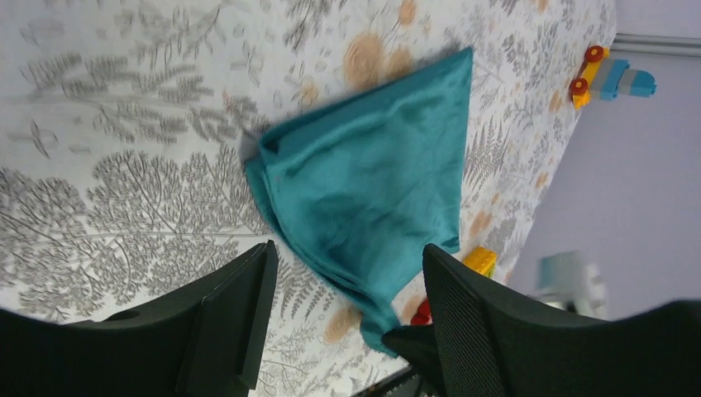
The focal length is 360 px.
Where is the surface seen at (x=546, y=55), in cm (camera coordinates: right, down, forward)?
(27.6, -20.8, 49.9)

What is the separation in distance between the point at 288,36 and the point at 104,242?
0.139 meters

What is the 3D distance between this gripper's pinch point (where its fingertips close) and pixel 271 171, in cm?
7.9

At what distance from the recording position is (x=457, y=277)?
0.100 m

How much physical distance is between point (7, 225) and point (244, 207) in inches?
4.07

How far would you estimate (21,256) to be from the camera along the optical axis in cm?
14.2

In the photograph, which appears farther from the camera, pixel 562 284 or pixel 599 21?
pixel 599 21

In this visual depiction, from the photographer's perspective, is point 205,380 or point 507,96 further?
point 507,96

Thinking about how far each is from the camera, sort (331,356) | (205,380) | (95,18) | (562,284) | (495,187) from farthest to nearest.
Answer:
1. (495,187)
2. (331,356)
3. (562,284)
4. (95,18)
5. (205,380)

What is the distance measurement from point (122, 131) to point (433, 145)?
259mm

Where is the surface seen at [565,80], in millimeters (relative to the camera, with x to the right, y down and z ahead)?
(370, -211, 611)

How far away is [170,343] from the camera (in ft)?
0.209

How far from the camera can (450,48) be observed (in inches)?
12.43

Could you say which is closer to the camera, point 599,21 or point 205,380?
point 205,380

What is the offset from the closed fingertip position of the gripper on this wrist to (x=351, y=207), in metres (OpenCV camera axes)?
(0.002, -0.015, 0.136)

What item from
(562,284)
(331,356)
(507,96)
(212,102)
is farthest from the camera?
(507,96)

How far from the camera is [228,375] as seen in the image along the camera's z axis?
3.63 inches

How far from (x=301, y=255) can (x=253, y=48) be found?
0.143m

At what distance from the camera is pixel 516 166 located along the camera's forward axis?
576 millimetres

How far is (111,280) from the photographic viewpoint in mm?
171

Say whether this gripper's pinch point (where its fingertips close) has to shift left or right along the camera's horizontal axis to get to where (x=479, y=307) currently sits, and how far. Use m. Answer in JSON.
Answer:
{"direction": "right", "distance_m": 0.031}

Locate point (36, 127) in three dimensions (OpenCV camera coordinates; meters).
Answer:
(-0.118, -0.028, 0.131)

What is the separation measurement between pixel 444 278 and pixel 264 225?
0.147m

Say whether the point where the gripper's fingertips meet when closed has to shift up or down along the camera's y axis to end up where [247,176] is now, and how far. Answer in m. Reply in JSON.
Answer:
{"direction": "up", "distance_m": 0.034}

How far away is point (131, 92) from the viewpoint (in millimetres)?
149

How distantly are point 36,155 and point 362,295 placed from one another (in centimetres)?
25.4

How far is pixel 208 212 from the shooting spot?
197 mm
